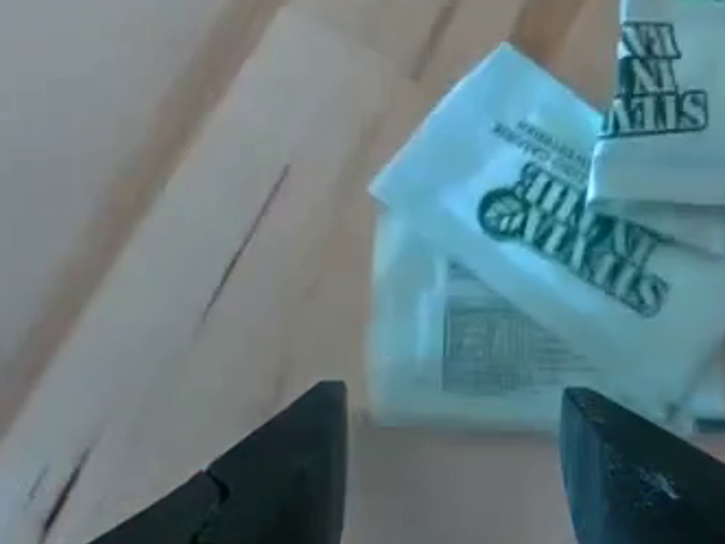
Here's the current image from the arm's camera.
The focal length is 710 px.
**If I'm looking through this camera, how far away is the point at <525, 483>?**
about 11.5 cm

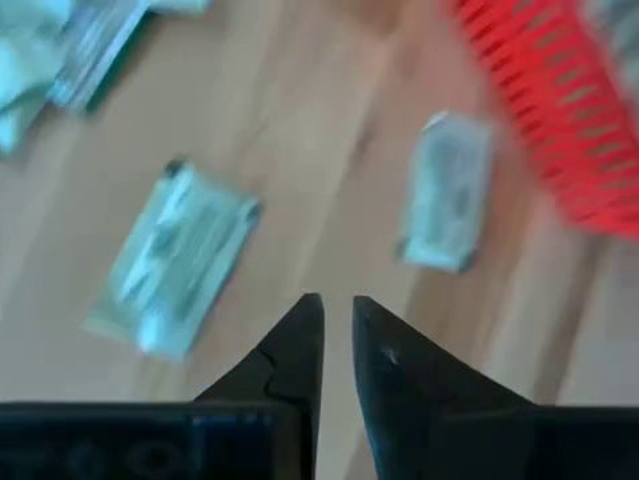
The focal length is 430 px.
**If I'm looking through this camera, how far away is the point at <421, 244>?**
about 17.7 cm

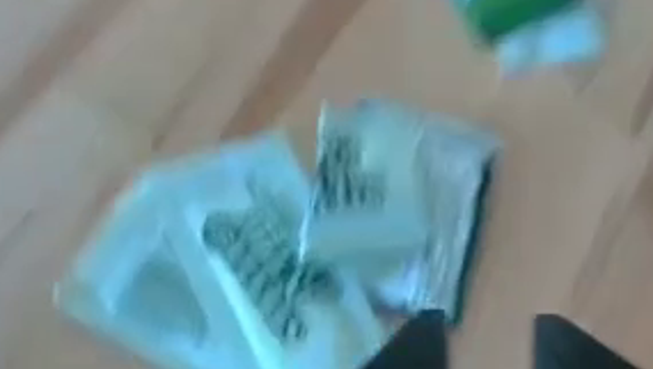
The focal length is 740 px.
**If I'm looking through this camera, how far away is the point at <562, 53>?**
about 22.2 cm

